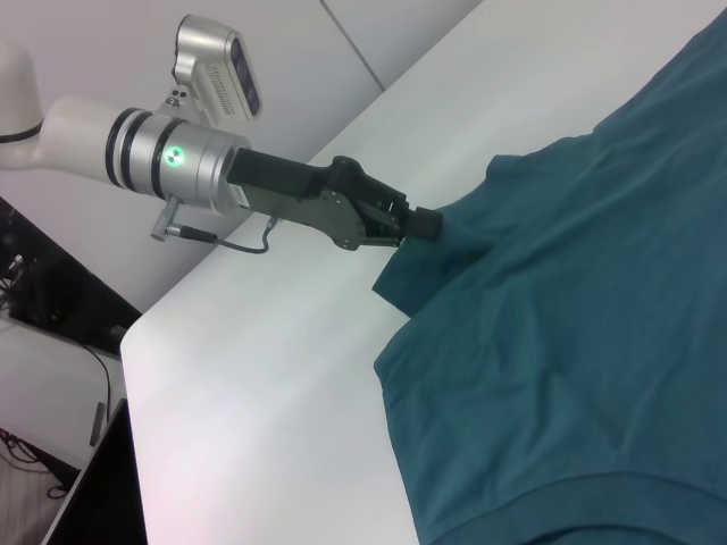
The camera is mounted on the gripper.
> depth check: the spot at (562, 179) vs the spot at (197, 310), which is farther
the spot at (197, 310)
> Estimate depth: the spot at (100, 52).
about 69.9 cm
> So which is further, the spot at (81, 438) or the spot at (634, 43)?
the spot at (81, 438)
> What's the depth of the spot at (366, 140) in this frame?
about 74.2 cm
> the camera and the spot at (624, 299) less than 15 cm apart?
nope
